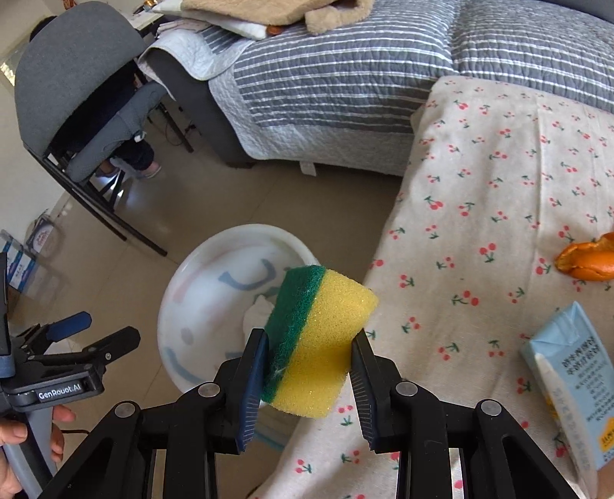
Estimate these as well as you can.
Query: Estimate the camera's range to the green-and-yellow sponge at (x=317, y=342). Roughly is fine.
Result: 4 inches
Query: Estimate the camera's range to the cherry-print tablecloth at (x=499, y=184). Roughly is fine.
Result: 8 inches
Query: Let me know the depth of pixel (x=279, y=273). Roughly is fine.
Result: 15 inches
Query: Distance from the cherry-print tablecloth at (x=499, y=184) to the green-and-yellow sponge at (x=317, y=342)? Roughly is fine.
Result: 8 inches
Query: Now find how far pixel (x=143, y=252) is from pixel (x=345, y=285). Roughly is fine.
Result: 41 inches
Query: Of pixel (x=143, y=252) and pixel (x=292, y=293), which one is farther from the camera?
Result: pixel (x=143, y=252)
